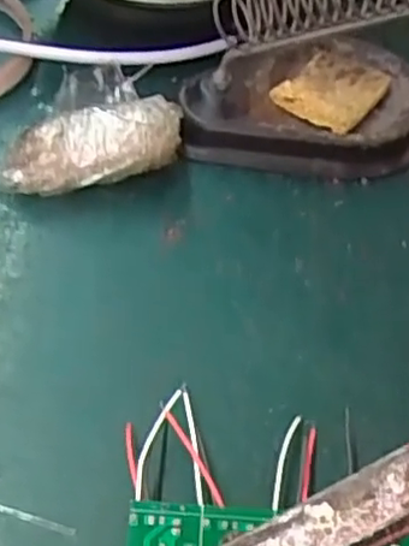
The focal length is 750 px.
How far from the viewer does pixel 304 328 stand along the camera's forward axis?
0.873 ft

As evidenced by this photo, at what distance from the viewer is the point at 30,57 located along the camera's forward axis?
33.4cm

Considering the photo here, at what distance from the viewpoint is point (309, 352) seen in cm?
25.9

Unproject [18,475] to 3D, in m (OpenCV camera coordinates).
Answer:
(-0.056, 0.061, 0.222)

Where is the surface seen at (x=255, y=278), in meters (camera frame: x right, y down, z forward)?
(0.019, 0.002, 0.278)

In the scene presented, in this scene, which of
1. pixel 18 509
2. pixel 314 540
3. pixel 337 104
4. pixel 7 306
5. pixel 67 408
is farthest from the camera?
pixel 337 104

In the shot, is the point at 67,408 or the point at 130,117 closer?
the point at 67,408

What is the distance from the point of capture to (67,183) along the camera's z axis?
28.8 cm

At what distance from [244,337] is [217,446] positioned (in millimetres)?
45

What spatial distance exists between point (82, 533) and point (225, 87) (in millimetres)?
184

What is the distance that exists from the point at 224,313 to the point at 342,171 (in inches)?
3.42

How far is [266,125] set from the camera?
0.308m

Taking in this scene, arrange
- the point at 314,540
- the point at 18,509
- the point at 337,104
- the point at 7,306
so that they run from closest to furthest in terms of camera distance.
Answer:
the point at 314,540 → the point at 18,509 → the point at 7,306 → the point at 337,104

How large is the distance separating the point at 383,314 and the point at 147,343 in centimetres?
8.6

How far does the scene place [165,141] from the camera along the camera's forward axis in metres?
0.290

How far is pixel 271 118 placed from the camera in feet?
1.020

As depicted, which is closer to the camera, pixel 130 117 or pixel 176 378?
pixel 176 378

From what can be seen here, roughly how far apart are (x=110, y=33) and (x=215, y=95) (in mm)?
80

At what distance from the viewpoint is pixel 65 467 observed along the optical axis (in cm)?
22.5

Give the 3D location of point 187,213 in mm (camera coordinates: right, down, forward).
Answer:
(-7, -23, 296)

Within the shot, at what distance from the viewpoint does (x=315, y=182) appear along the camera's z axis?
0.313 metres

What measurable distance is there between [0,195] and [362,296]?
0.142 meters

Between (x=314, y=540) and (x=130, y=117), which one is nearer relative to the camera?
(x=314, y=540)
